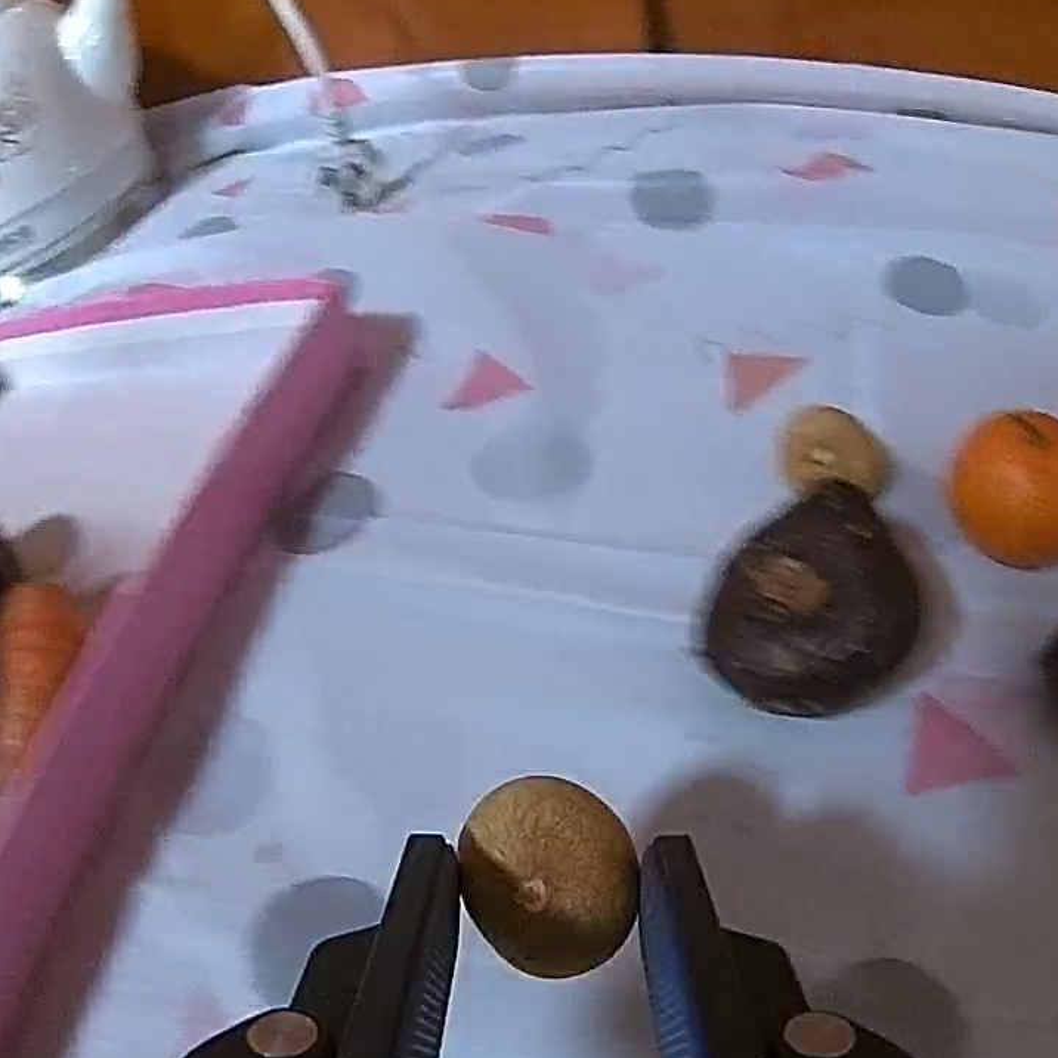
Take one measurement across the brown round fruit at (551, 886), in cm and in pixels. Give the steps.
True size ≈ 2.9 cm
Endpoints: (535, 776), (566, 978)
Size in the image = √((566 − 535)² + (978 − 776)²) = 204 px
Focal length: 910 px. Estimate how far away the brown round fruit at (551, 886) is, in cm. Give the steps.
Depth = focal length × true size ÷ size in the image = 910 × 2.9 ÷ 204 = 12.9 cm
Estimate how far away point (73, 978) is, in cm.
16.1
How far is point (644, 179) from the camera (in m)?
0.319
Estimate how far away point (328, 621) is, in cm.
21.7
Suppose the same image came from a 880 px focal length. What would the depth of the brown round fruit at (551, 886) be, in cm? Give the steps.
Depth = focal length × true size ÷ size in the image = 880 × 2.9 ÷ 204 = 12.5 cm
